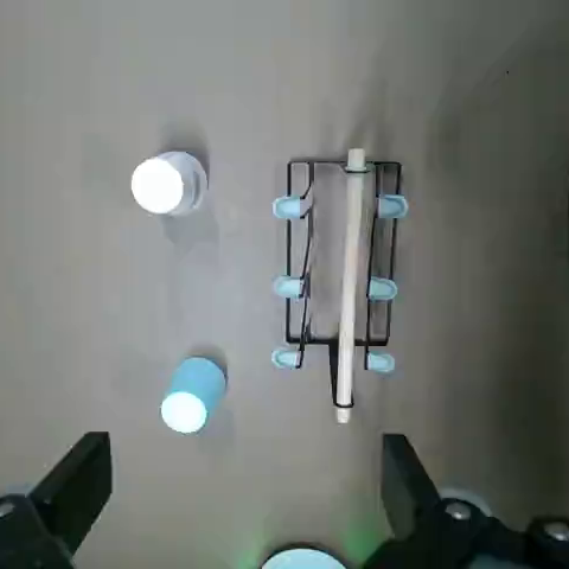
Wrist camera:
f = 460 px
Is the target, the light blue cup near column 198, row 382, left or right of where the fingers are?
left
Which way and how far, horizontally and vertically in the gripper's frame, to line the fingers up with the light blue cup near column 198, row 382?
9.1 centimeters to the left; 11.4 centimeters down
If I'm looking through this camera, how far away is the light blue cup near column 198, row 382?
56.8 centimeters
